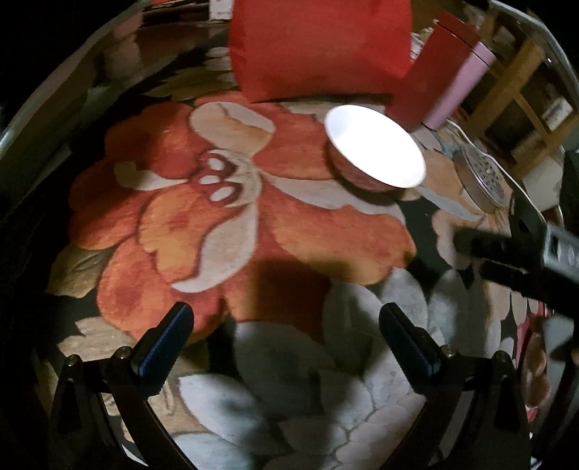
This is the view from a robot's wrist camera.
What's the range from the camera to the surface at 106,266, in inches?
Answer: approximately 5.9 in
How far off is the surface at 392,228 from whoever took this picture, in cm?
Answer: approximately 22.0 cm
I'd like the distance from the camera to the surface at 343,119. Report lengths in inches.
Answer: approximately 8.4 in
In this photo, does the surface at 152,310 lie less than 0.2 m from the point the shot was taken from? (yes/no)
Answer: yes
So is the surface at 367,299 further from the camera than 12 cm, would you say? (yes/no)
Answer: yes
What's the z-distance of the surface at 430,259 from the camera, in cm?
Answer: approximately 21.7 cm
